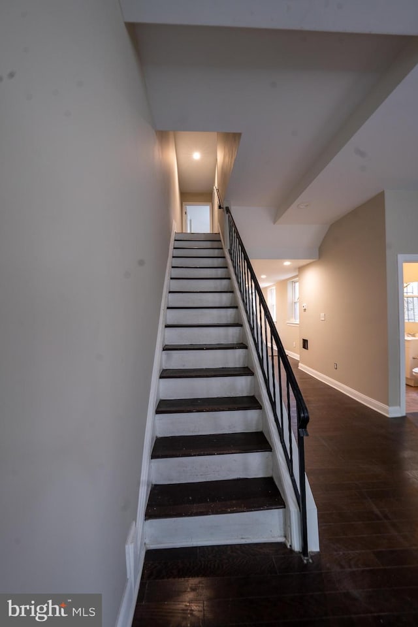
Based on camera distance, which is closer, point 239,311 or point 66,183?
point 66,183

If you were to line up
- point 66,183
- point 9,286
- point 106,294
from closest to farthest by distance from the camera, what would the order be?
point 9,286 < point 66,183 < point 106,294

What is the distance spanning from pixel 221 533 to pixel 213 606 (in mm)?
291

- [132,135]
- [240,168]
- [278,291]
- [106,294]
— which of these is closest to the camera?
[106,294]

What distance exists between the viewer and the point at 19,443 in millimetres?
501

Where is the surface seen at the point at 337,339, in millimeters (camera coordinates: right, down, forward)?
(2151, 441, 4082)

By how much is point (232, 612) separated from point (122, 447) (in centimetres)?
87

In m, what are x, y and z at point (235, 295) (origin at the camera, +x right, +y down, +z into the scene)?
(0.31, -0.21, 2.85)

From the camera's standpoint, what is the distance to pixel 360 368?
352 centimetres

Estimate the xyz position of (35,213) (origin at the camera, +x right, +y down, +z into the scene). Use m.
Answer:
(-0.39, -0.22, 0.55)

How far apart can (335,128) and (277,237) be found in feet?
7.15

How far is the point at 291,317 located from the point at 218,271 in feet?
14.7

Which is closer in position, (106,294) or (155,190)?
(106,294)

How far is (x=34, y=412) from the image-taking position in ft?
1.78

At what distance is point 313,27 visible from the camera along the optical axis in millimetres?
1327

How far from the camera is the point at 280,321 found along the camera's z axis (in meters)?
7.88

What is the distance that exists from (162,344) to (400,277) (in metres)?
3.00

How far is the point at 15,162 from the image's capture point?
19.6 inches

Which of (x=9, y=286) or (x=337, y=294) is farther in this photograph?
(x=337, y=294)

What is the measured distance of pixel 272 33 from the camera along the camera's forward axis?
1.51 metres

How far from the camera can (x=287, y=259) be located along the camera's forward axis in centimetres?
463

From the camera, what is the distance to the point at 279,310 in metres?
7.95

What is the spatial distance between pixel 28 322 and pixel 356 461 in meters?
2.65
